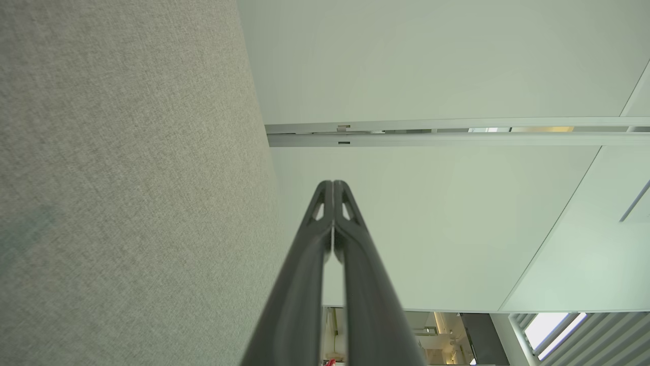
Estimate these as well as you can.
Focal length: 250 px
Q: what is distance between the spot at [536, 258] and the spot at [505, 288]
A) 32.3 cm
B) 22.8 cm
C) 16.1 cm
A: B) 22.8 cm
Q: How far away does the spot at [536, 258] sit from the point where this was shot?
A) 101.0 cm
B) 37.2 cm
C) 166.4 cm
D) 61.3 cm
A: A) 101.0 cm
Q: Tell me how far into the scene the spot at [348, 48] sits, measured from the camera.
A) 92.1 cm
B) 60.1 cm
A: B) 60.1 cm
